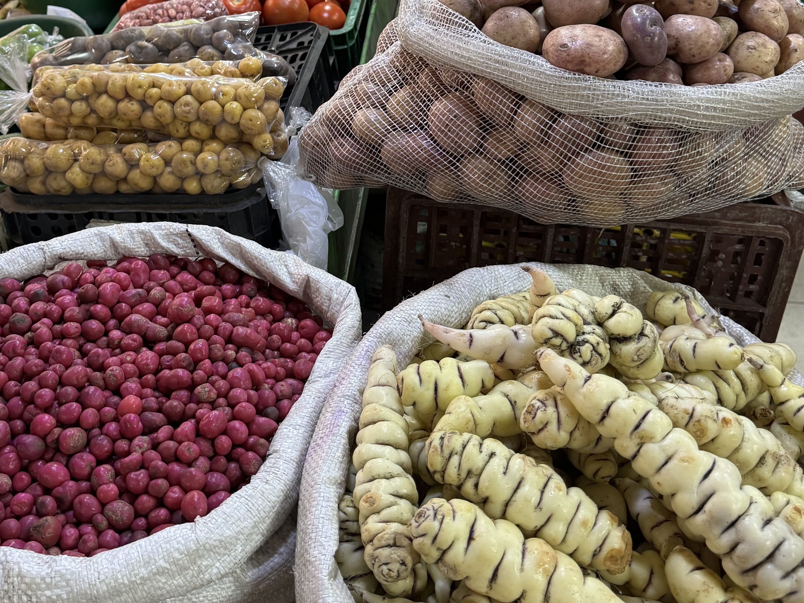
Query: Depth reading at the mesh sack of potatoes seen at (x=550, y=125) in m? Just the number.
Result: 1.062
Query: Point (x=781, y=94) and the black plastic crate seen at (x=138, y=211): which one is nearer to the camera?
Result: point (x=781, y=94)
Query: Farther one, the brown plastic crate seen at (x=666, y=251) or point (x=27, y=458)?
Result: brown plastic crate seen at (x=666, y=251)
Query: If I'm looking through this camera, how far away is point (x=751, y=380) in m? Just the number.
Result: 0.948
